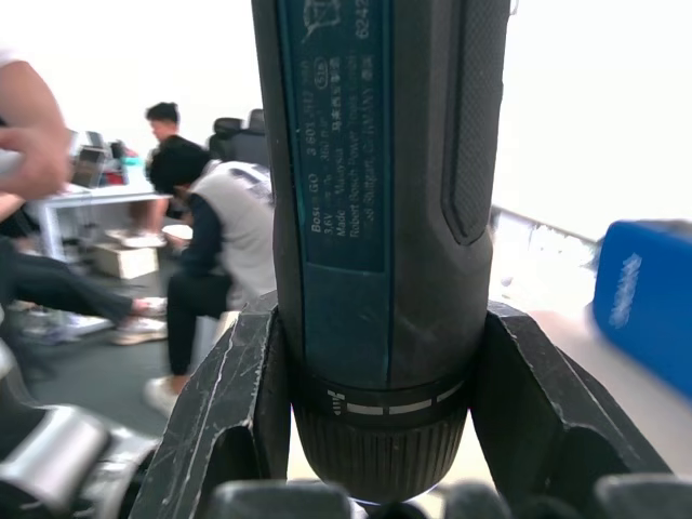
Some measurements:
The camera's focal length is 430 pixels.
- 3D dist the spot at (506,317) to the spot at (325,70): 2 inches.
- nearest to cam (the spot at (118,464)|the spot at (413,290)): The spot at (413,290).
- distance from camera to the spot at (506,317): 3 inches.
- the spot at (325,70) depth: 2 inches.
